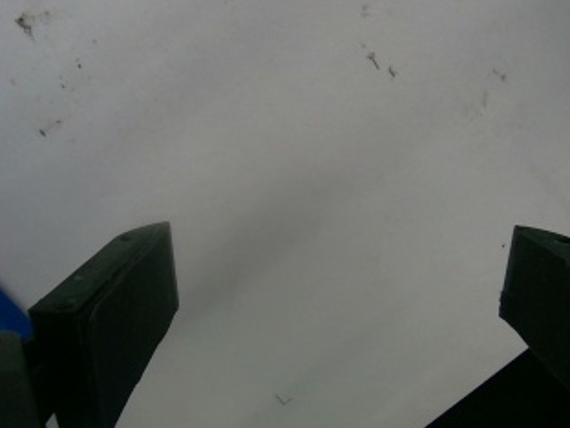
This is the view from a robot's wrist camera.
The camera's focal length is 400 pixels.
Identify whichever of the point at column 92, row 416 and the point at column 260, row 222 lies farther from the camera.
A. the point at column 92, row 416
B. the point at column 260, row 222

B. the point at column 260, row 222

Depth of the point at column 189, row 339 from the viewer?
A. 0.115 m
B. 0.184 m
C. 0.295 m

B. 0.184 m

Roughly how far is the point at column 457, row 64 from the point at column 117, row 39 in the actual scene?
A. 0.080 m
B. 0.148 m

B. 0.148 m

